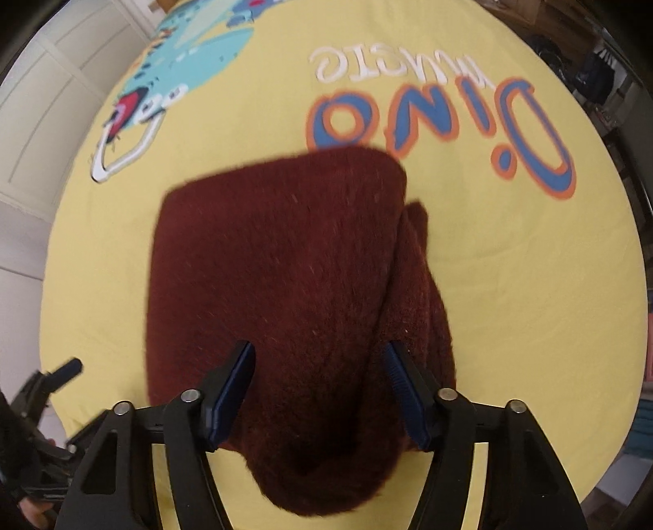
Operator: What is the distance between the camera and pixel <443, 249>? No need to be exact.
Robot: around 8 in
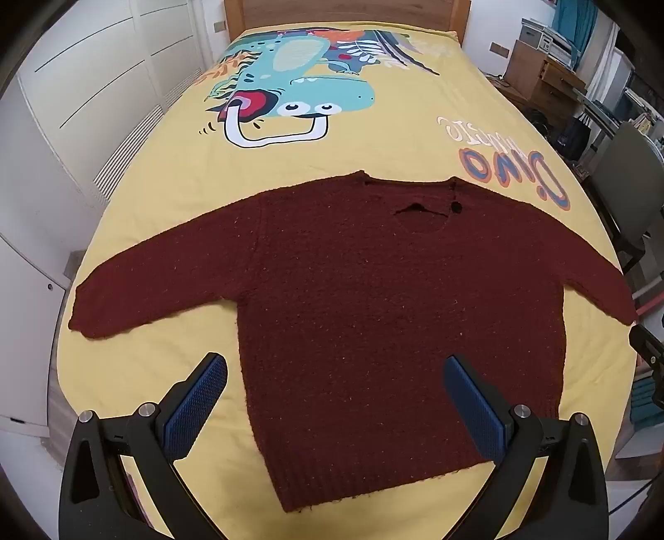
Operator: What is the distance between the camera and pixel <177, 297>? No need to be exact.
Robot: around 13 in
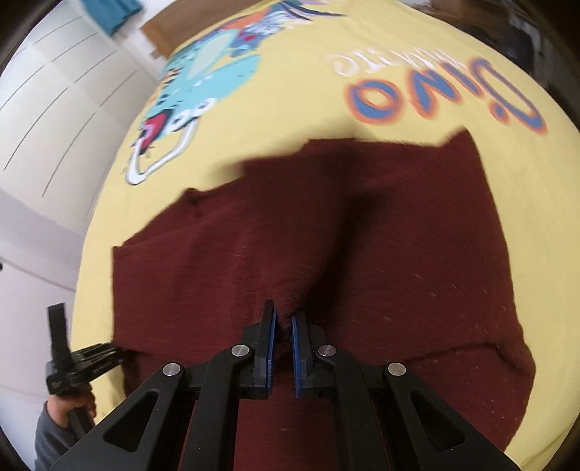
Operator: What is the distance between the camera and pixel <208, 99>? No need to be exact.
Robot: around 17 in
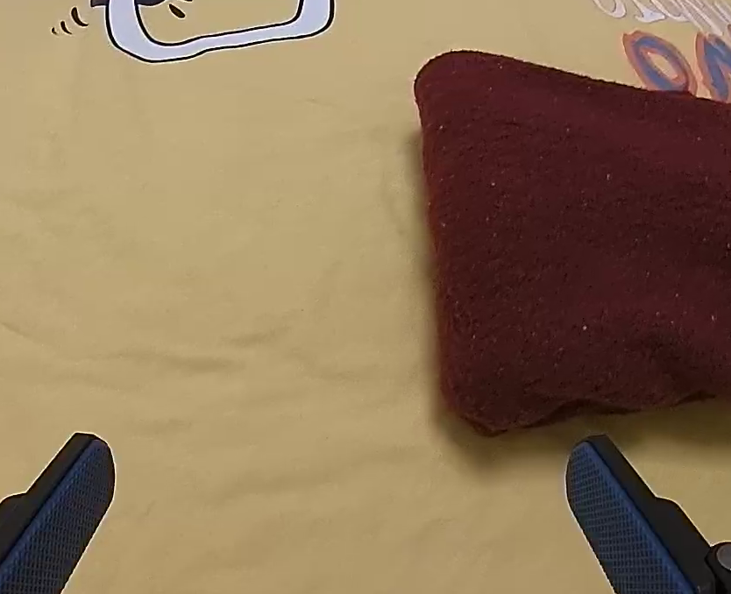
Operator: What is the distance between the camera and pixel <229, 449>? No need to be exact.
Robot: around 12 in
